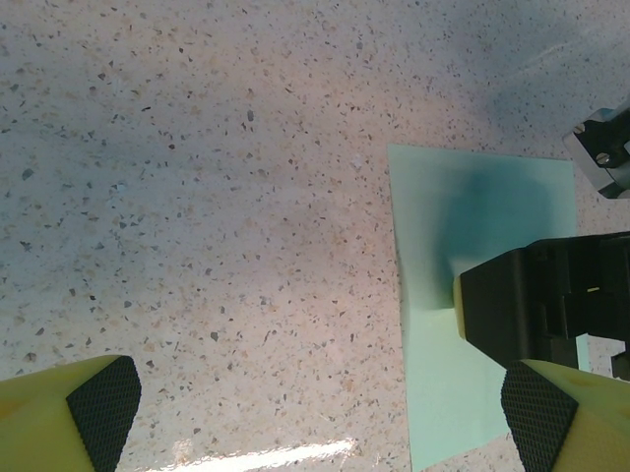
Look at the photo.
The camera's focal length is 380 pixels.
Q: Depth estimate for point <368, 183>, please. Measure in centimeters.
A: Maybe 21.7 cm.
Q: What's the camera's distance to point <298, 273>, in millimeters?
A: I'd say 192 mm.
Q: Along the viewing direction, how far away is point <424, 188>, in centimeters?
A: 23.7 cm, roughly.
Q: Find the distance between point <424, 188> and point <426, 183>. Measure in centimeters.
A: Around 0.4 cm, point to point.
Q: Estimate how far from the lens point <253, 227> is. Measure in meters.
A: It's about 0.183 m away.
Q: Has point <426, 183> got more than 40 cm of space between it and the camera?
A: no
